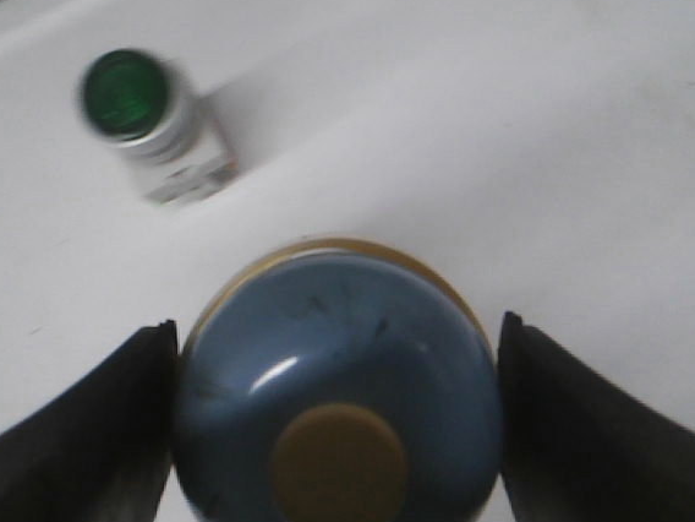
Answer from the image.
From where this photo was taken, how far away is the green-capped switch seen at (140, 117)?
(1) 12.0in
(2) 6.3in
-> 2
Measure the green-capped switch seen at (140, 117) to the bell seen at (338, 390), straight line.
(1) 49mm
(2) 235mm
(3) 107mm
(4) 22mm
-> 3
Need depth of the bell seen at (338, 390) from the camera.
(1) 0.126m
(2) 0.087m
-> 2
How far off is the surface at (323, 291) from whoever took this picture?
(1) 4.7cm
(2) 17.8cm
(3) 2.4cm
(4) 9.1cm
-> 4
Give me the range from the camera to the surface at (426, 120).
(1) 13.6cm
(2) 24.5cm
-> 2
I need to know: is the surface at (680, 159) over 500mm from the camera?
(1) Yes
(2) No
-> 2
